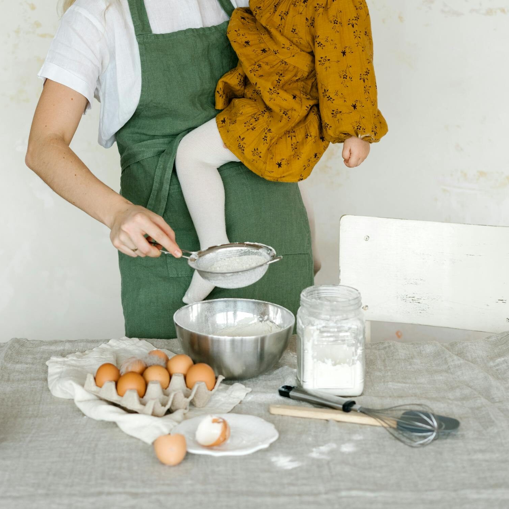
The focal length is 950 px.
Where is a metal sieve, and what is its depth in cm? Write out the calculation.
Position in the image: (227, 259)
Edge pixels: (162, 252), (280, 259)
Span in the image = √((280 - 162)² + (259 - 252)²) = 118 px
Physical span ≈ 19.9 cm
Distance from the camera = focal length · physical span / span in the image = 950 · 19.9 / 118 = 160.2 cm
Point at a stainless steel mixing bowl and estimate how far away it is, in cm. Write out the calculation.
Position in the image: (233, 346)
Edge pixels: (176, 329), (288, 340)
Span in the image = √((288 - 176)² + (340 - 329)²) = 113 px
Physical span ≈ 18.3 cm
Distance from the camera = focal length · physical span / span in the image = 950 · 18.3 / 113 = 153.8 cm
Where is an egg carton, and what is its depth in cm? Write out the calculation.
Position in the image: (155, 395)
Edge pixels: (85, 389), (211, 395)
Span in the image = √((211 - 85)² + (395 - 389)²) = 126 px
Physical span ≈ 19.0 cm
Distance from the camera = focal length · physical span / span in the image = 950 · 19.0 / 126 = 143.3 cm
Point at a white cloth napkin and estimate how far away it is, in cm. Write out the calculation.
Position in the image: (104, 410)
Edge pixels: (48, 372), (227, 412)
Span in the image = √((227 - 48)² + (412 - 372)²) = 183 px
Physical span ≈ 28.5 cm
Distance from the camera = focal length · physical span / span in the image = 950 · 28.5 / 183 = 148.0 cm
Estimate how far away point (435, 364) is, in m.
1.608
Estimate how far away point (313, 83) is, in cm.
196.6
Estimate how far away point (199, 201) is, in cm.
189.6
